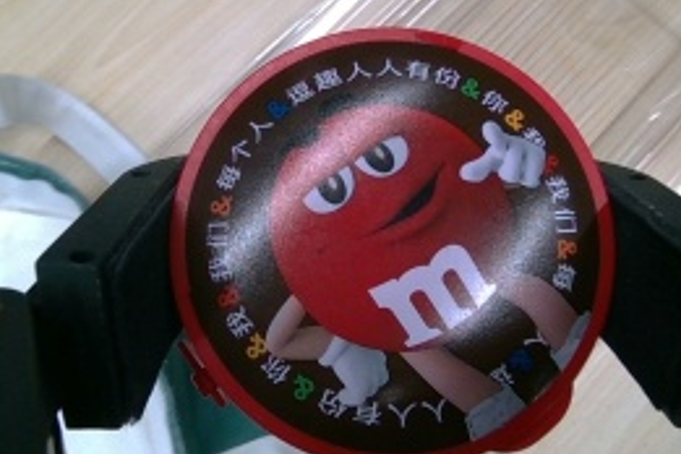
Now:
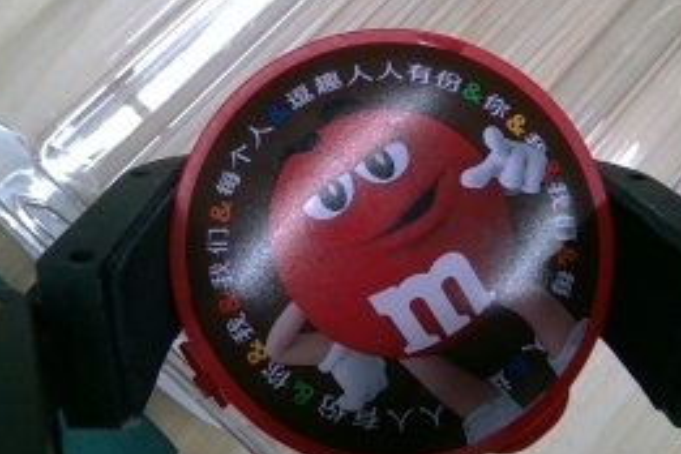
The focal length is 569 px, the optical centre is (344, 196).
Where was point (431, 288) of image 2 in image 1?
moved
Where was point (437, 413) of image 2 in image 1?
moved
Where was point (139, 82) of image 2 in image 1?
hidden
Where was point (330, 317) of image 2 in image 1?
moved
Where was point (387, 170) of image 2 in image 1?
moved
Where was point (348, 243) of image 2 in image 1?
moved
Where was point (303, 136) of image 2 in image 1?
moved
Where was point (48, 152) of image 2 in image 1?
hidden
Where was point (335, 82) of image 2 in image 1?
moved
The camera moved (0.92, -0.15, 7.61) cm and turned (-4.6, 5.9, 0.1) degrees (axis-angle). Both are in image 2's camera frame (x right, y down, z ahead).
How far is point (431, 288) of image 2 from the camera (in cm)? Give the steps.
Same point in image 1: it moved, so can't triangulate
Estimated depth ≈ 7.9 cm
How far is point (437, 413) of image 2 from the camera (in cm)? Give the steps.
Same point in image 1: it moved, so can't triangulate
Estimated depth ≈ 7.7 cm
